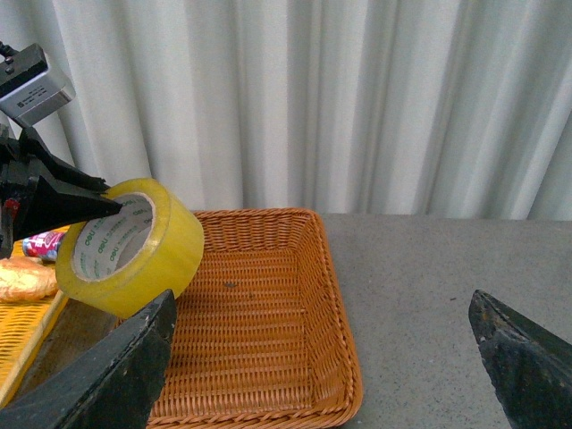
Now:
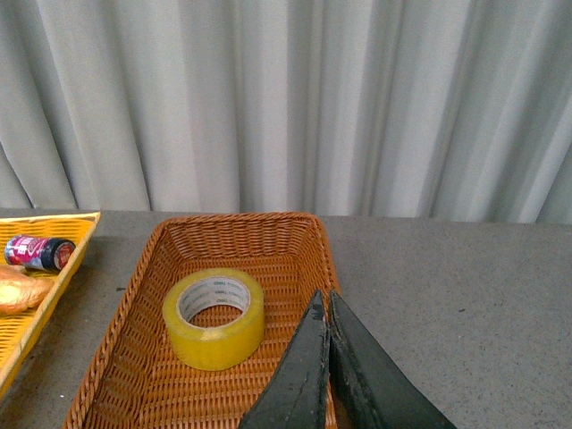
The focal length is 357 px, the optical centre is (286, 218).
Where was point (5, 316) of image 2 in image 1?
[25, 303]
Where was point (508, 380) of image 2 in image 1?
hidden
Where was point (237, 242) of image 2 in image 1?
[240, 236]
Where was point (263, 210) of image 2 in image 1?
[264, 206]
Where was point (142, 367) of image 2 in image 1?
hidden
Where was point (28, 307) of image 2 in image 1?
[45, 294]
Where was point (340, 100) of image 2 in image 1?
[337, 102]
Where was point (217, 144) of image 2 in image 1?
[221, 144]
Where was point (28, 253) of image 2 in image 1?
[44, 246]
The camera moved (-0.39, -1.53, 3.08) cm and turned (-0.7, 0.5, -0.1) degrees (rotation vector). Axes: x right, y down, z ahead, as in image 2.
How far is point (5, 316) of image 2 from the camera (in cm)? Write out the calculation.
In image 1: (25, 303)
Lens distortion: small
Without the rotation = (25, 303) rotated by (0.7, -0.5, 0.1) degrees = (21, 298)
Shift in y = 298 - 316 = -18 px
Pixels from centre = 298 - 218 = 80 px
Depth = (focal length * move down - pixels from centre * move ahead) / shift = (357 * (-1.53) - 80 * 3.08) / (-18) = (-546.21 - 246.4) / (-18) = -792.61 / (-18) = 44.0 cm
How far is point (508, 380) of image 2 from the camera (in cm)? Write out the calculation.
In image 1: hidden, so can't triangulate
Estimated depth ≈ 38.9 cm
